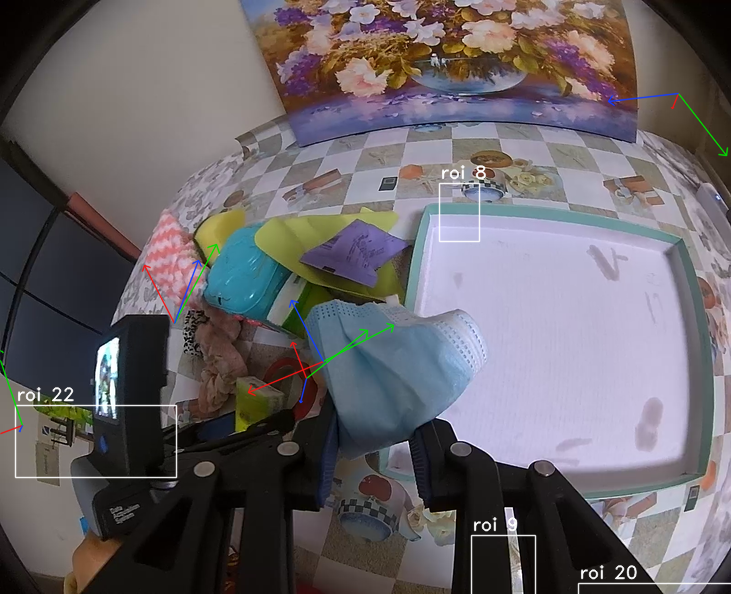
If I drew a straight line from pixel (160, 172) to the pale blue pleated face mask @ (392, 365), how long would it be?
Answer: 102 centimeters
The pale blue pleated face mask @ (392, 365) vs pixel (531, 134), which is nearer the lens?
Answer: the pale blue pleated face mask @ (392, 365)
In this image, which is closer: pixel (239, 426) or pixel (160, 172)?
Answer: pixel (239, 426)
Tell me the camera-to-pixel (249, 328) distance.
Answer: 30 centimeters
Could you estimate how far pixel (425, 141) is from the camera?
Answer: 33 centimeters
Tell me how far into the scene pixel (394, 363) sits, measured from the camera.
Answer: 10 centimeters
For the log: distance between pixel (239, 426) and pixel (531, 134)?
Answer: 50 centimeters
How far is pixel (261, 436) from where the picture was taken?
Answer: 16 centimeters
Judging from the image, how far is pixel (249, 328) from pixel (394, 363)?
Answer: 24 centimeters
